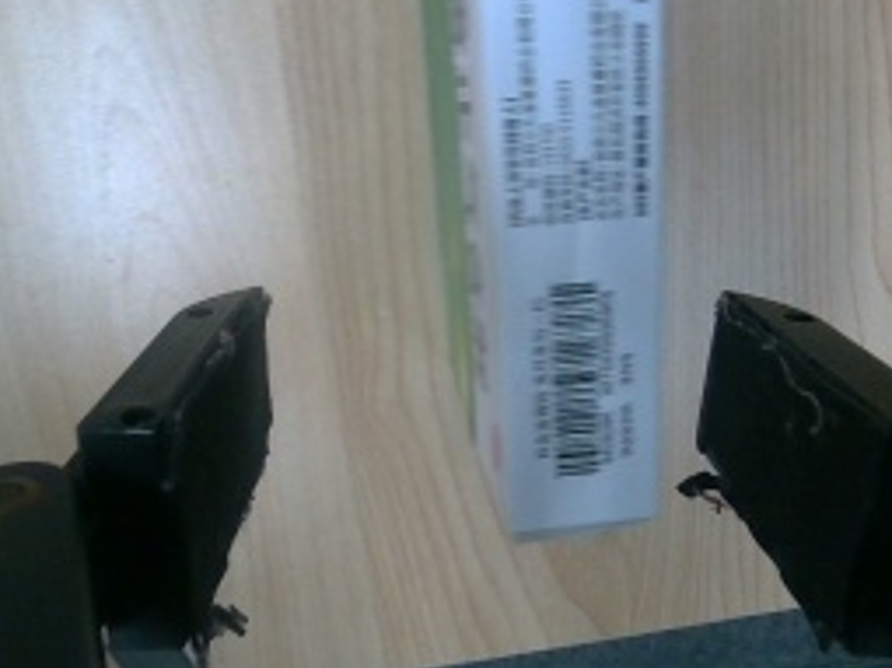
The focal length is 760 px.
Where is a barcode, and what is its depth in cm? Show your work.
Position in the image: (575, 323)
Endpoints: (574, 284), (578, 473)
Apparent span = √((578 − 574)² + (473 − 284)²) = 189 px
Physical span ≈ 3.4 cm
Distance from the camera = focal length × physical span / apparent span = 760 × 3.4 / 189 = 13.7 cm
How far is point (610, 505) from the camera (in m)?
0.136
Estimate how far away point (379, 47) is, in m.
0.205
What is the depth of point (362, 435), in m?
0.239
